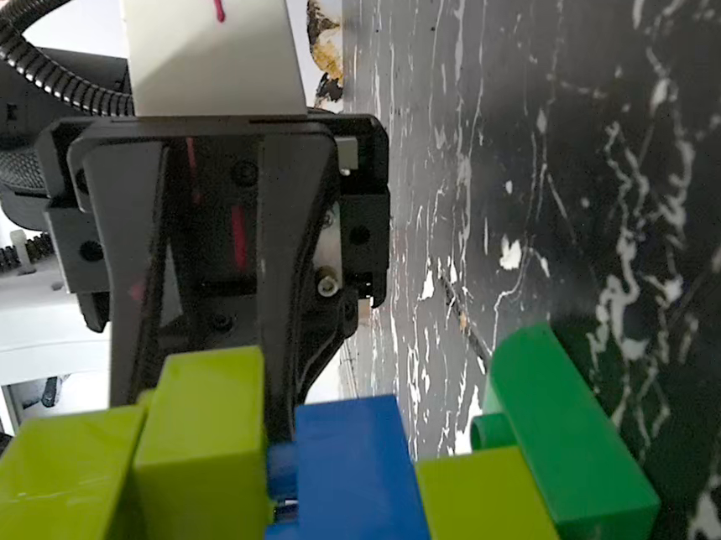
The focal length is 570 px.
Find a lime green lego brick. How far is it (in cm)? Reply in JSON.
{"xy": [204, 443], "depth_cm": 8.3}
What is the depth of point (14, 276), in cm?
25.0
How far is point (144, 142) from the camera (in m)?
0.137
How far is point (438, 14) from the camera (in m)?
0.178
